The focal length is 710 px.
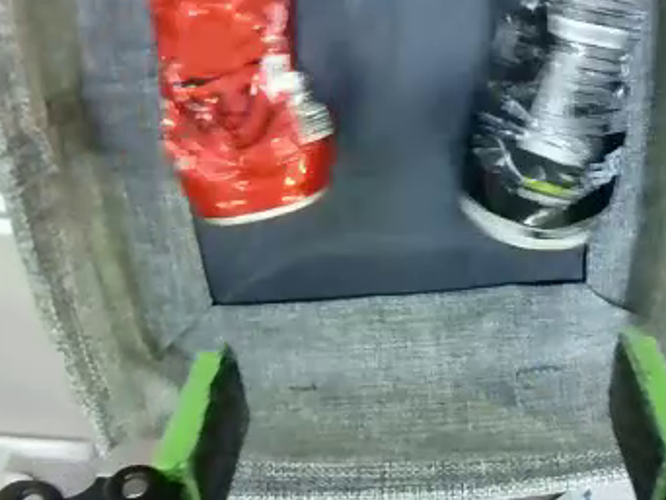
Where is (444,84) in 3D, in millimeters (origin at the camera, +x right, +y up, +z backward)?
(40, 60, -247)

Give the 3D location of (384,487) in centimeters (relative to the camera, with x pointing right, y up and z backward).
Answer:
(1.8, -8.8, -25.1)

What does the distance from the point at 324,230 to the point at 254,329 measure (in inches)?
2.18

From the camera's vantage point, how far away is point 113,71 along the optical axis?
9.53 inches

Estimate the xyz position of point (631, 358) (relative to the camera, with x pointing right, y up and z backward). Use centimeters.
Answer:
(5.6, -2.2, -12.3)

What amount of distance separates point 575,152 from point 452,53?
57 millimetres

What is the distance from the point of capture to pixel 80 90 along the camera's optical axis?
234mm

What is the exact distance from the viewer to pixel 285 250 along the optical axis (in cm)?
28.4

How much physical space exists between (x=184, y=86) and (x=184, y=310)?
0.402 feet

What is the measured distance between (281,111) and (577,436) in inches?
6.63

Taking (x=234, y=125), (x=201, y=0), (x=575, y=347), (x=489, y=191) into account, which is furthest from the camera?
(x=575, y=347)

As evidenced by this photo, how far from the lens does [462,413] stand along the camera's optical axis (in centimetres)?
27.9

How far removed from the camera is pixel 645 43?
0.229 metres

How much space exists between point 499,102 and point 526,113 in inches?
0.47

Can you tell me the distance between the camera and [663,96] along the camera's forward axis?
23.0 cm

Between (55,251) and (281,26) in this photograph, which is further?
(55,251)

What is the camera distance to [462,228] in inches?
10.84

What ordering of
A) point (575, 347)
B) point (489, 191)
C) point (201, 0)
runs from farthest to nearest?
point (575, 347) → point (489, 191) → point (201, 0)

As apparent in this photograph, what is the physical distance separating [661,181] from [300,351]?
0.531 ft

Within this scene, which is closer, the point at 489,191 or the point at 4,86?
the point at 4,86

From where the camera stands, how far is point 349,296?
0.293m

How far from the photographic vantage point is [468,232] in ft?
0.906
